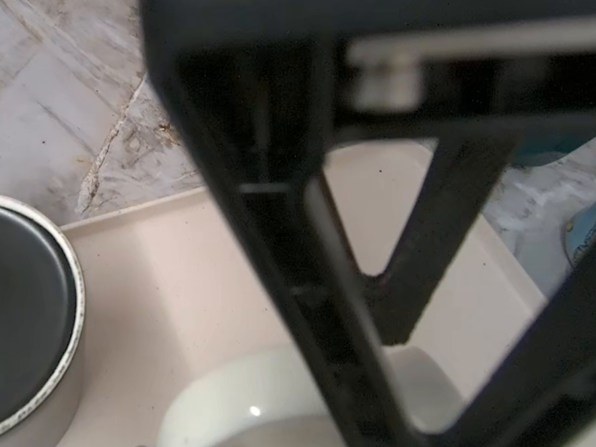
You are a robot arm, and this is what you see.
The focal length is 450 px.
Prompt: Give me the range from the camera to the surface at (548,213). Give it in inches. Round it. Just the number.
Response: 16

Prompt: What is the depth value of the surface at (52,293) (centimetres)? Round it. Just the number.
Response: 13

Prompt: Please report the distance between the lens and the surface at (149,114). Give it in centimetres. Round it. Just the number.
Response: 31

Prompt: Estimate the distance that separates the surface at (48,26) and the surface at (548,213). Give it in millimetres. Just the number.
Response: 409

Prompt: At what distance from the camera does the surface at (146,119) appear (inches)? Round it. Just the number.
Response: 12

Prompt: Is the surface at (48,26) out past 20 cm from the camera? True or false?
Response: True.

